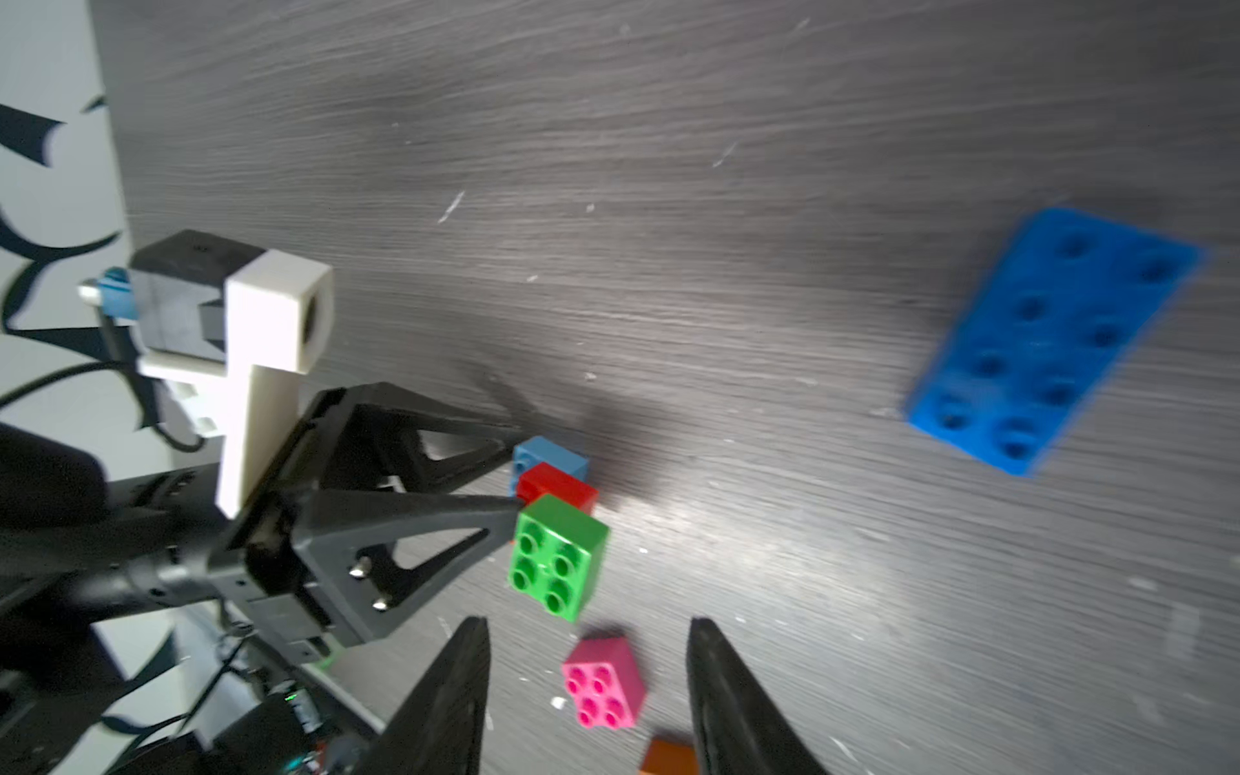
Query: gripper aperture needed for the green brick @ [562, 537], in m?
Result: 0.035 metres
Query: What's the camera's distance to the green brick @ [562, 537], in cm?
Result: 16.0 centimetres
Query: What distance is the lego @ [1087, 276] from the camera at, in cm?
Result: 11.0 centimetres
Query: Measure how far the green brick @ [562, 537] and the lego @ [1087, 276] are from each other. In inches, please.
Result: 6.5 inches
